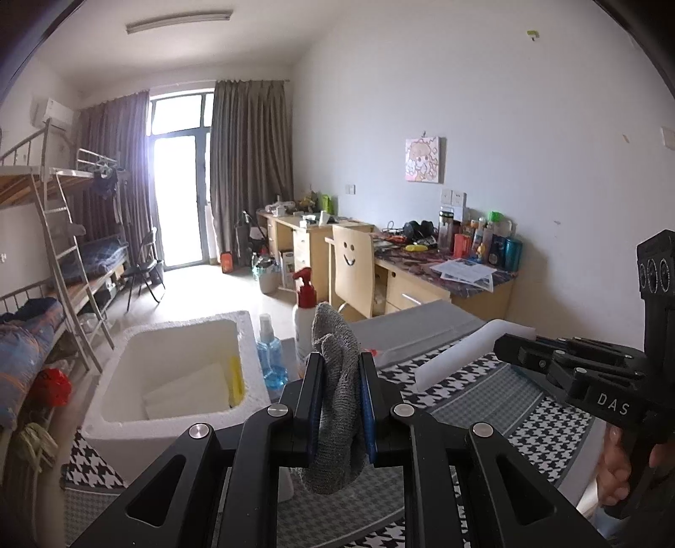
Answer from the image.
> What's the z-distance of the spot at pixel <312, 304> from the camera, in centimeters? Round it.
Roughly 34 centimeters.
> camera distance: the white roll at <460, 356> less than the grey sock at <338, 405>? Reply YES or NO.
NO.
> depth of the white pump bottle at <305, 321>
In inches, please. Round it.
13 inches.
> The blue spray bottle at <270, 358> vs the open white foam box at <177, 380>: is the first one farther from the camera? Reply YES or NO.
YES.
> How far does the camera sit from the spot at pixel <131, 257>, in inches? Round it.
Its depth is about 101 inches.
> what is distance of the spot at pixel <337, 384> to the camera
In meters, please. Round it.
The camera is 0.11 meters from the spot at pixel <337, 384>.
